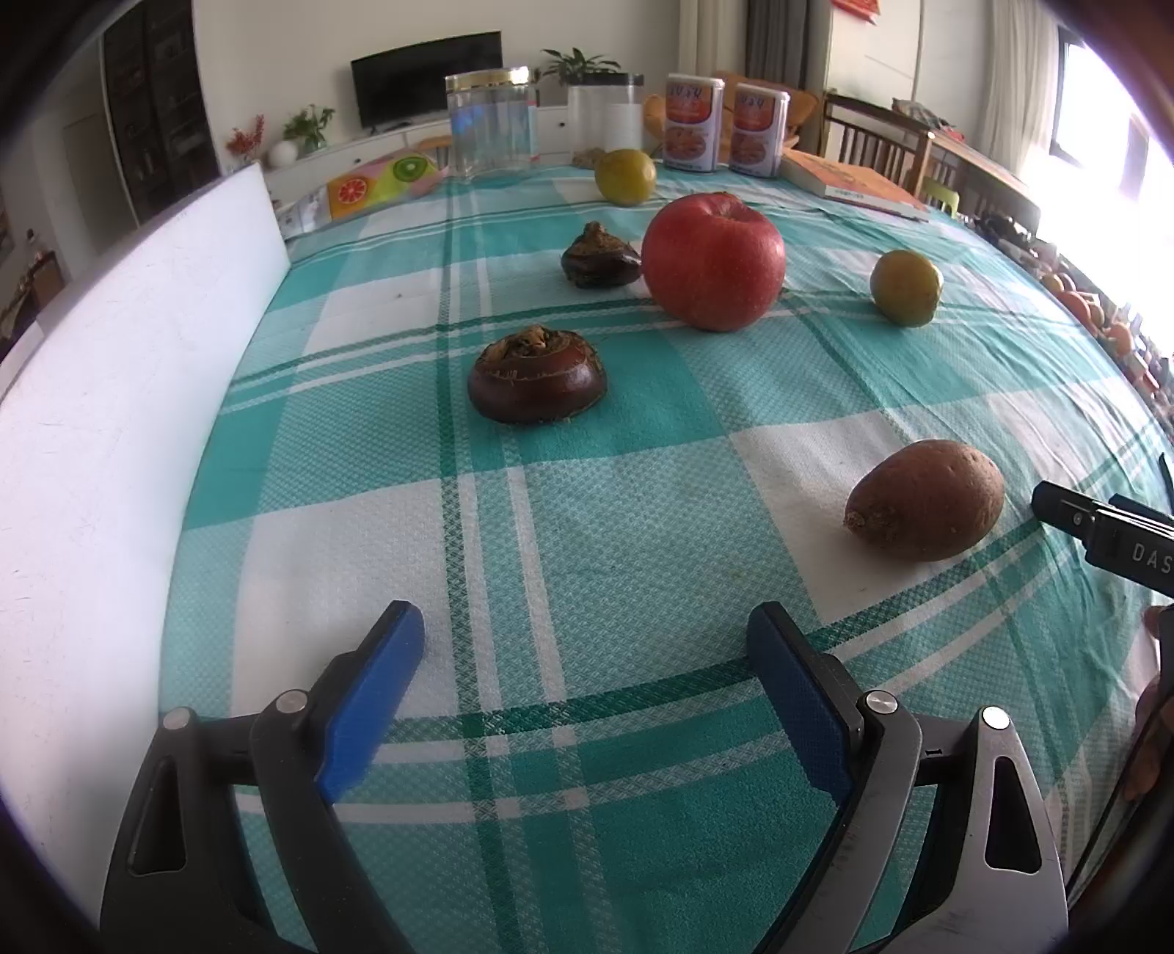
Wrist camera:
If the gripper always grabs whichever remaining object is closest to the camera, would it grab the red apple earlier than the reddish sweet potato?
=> No
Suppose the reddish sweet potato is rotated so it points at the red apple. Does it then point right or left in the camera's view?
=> Left
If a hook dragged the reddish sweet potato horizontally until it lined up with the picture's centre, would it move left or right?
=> Left
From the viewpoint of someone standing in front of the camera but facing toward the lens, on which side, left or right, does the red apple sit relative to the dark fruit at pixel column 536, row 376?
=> Left
